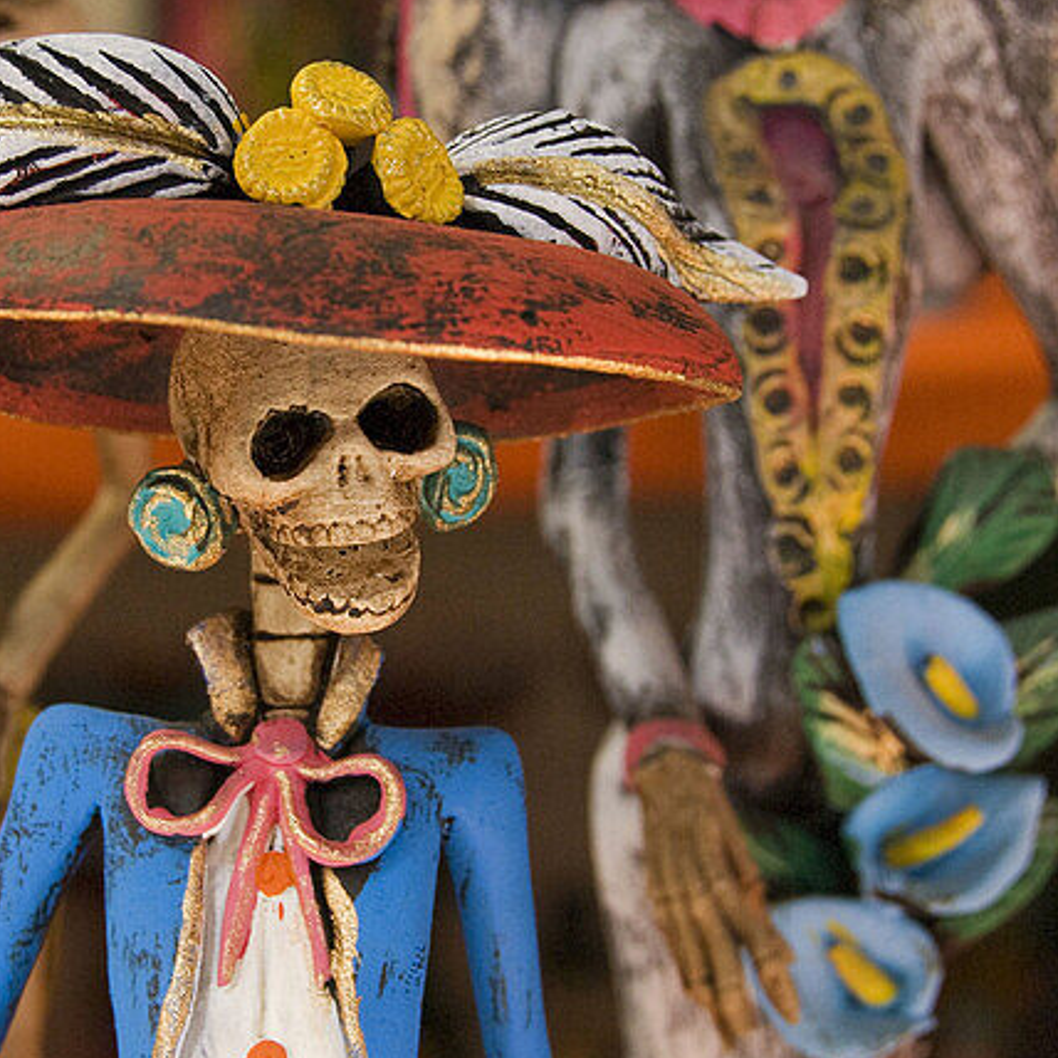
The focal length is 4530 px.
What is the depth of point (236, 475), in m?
0.528
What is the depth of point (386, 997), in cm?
54.0
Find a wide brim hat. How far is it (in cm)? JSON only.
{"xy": [273, 236], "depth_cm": 50.2}
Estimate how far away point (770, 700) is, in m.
0.630
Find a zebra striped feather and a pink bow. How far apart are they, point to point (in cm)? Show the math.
Zebra striped feather: pixel (28, 117), depth ~ 52.0 cm
Pink bow: pixel (270, 816), depth ~ 54.1 cm
Difference across the image ~ 8.6 cm
Depth difference = 54.1 - 52.0 = 2.1 cm
Distance = sqrt(difference across the image**2 + depth difference**2) = sqrt(8.6**2 + 2.1**2) = 8.9 cm
